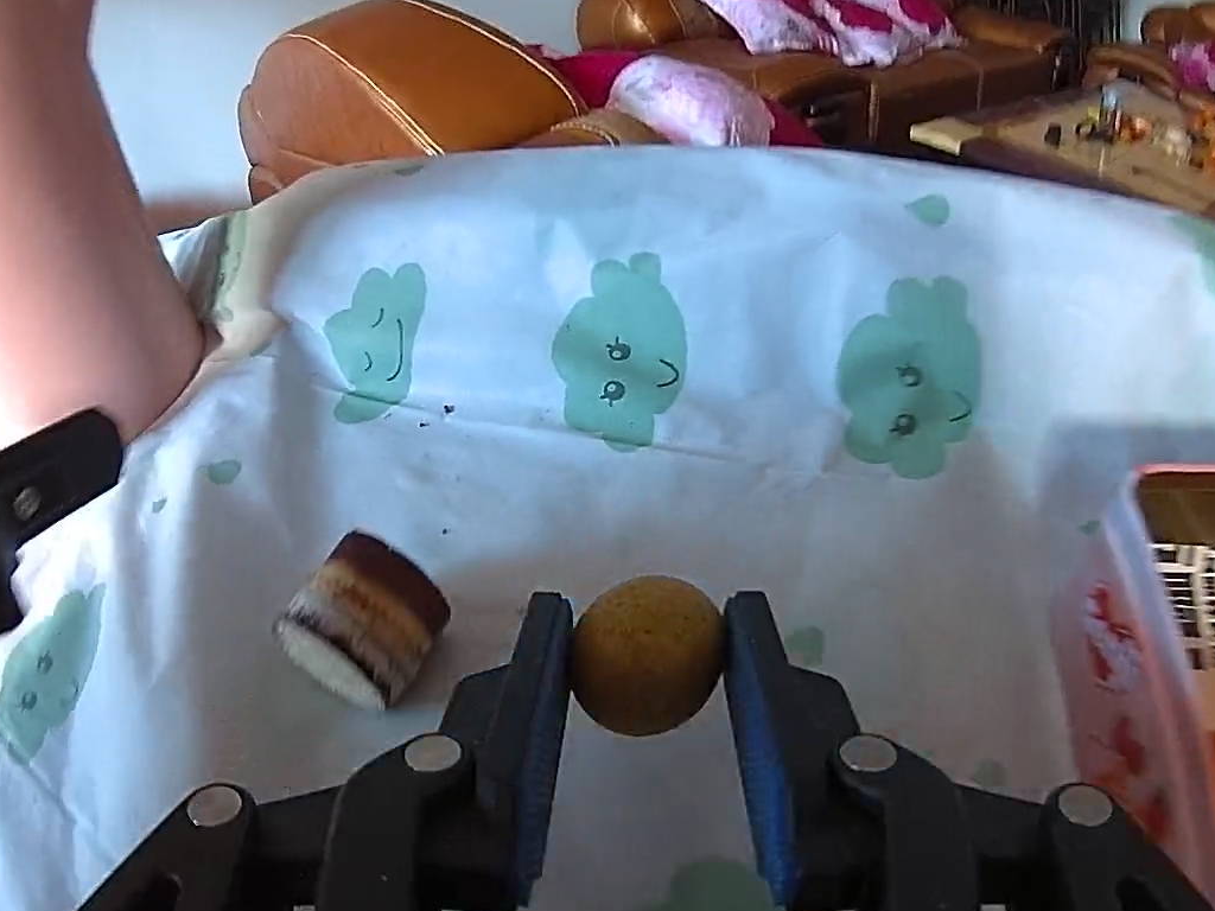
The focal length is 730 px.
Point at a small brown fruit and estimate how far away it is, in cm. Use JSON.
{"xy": [648, 655], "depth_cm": 10.7}
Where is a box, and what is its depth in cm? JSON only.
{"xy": [1107, 655], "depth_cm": 12.4}
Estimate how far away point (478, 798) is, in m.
0.072
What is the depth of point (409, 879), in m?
0.056
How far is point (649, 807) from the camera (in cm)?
13.7
